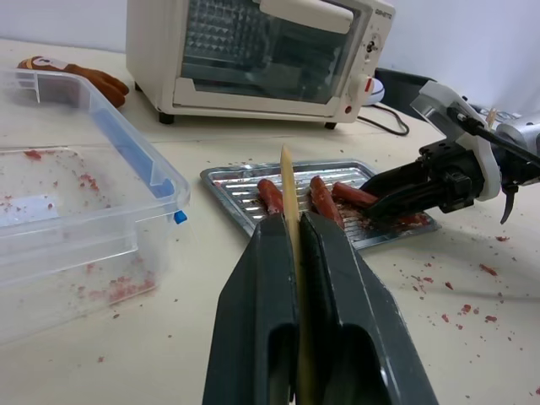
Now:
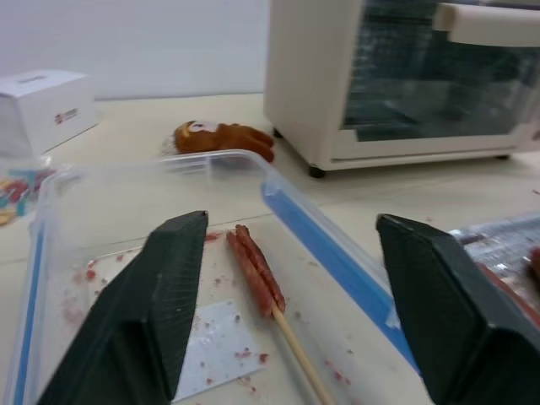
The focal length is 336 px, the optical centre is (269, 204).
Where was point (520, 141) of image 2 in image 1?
[337, 112]
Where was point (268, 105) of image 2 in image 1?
[128, 57]
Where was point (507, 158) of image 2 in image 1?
[333, 128]
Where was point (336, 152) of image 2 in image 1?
[176, 97]
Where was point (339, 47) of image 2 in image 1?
[177, 2]
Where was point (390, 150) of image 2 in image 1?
[227, 103]
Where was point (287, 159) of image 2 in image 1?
[141, 107]
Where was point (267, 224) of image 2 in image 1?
[102, 150]
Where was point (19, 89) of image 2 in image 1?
out of view
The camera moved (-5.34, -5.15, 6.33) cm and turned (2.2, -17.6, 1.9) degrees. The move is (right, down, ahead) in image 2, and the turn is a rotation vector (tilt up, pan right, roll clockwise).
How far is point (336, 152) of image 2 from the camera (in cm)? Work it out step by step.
Match in image 1: (176, 97)
Lens distortion: small
Corrected for the turn = (176, 97) rotated by (-2.2, 17.6, -1.9) degrees = (279, 116)
Disparity in x = 279 − 336 = -57 px
Pixels from centre = 279 − 269 = 10 px
Depth = (focal length × move right − pixels from centre × move ahead) / disparity = (336 × (-5.34) − 10 × 6.33) / (-57) = (-1794.24 − 63.3) / (-57) = -1857.54 / (-57) = 32.6 cm
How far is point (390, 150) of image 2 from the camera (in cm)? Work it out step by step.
Match in image 1: (227, 103)
Lens distortion: small
Corrected for the turn = (227, 103) rotated by (-2.2, 17.6, -1.9) degrees = (328, 116)
Disparity in x = 328 − 390 = -62 px
Pixels from centre = 328 − 269 = 59 px
Depth = (focal length × move right − pixels from centre × move ahead) / disparity = (336 × (-5.34) − 59 × 6.33) / (-62) = (-1794.24 − 373.47) / (-62) = -2167.71 / (-62) = 35.0 cm
